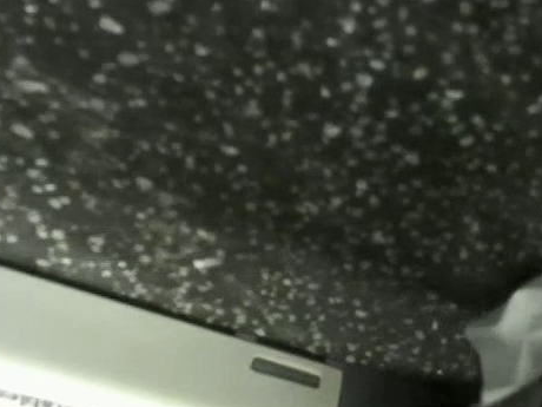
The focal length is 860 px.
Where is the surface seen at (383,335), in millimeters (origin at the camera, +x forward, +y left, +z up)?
(183, -24, -28)

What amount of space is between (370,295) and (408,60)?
62mm

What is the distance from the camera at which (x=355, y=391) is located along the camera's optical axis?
0.193 m

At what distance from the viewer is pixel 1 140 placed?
15.7cm

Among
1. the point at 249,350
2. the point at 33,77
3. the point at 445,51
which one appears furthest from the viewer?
the point at 249,350

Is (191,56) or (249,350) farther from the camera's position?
(249,350)

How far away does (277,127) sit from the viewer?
14.0 cm

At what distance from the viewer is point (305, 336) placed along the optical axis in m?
0.188

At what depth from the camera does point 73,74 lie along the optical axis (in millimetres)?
141

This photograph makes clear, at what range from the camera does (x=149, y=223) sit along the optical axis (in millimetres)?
168

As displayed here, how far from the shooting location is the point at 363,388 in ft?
0.634

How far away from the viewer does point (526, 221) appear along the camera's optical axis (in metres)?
0.145

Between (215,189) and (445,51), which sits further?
(215,189)

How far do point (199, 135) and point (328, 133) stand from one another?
0.070 ft

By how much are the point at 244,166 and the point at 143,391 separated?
0.058m

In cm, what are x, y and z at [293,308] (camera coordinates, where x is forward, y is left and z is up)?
(18.1, -0.5, -2.2)

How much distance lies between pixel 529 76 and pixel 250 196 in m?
0.055

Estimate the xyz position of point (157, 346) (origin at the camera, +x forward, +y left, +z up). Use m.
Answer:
(0.187, 0.023, -0.030)

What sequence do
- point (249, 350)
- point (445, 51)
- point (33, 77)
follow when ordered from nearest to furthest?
point (445, 51) < point (33, 77) < point (249, 350)

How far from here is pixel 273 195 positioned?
0.153m

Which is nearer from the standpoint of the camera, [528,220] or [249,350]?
[528,220]
